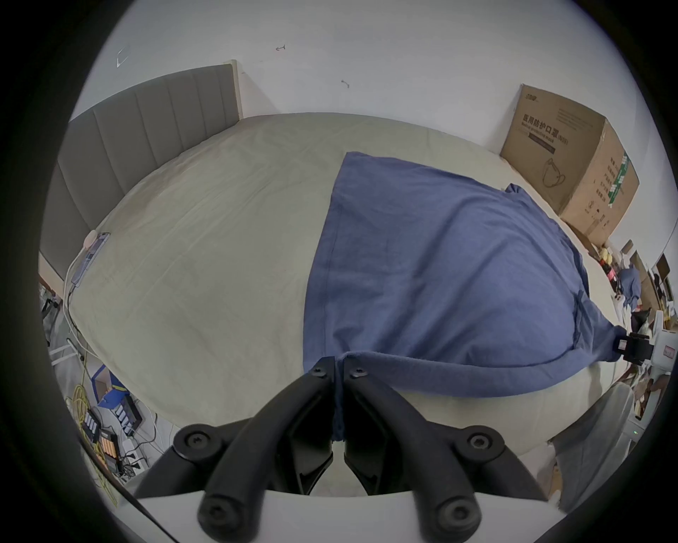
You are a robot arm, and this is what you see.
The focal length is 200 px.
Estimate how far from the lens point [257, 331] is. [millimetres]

171

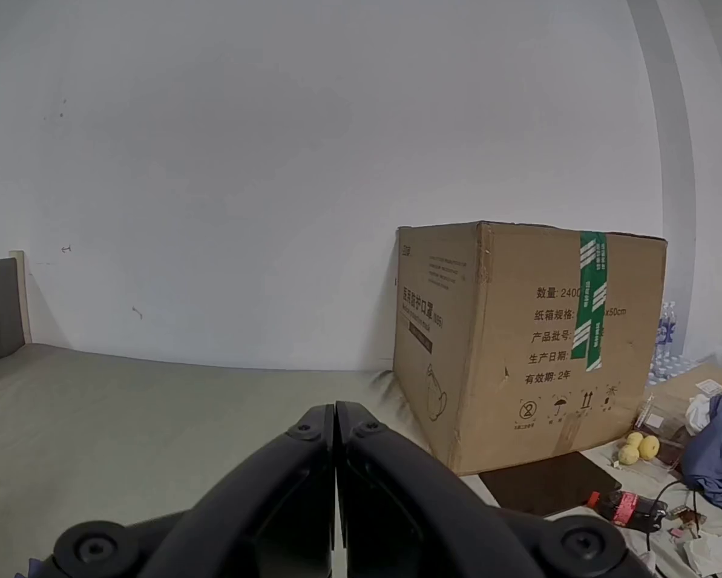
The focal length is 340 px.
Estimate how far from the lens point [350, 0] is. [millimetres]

989

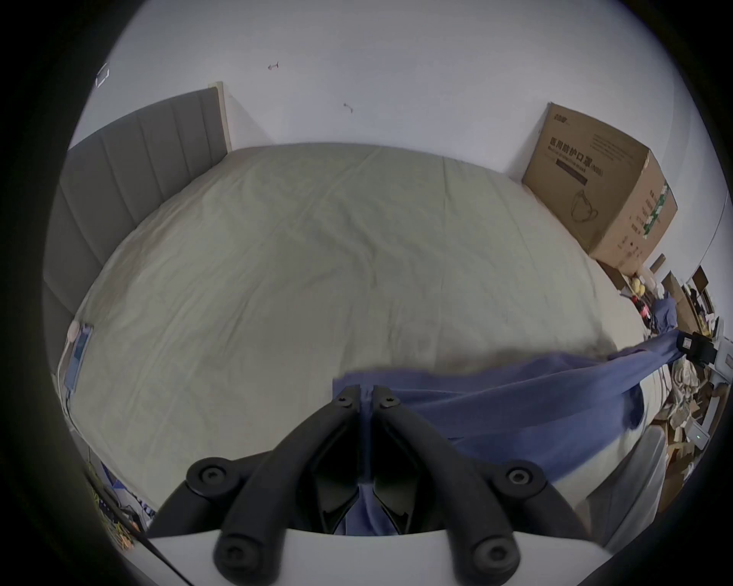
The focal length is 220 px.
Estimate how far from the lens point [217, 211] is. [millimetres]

407

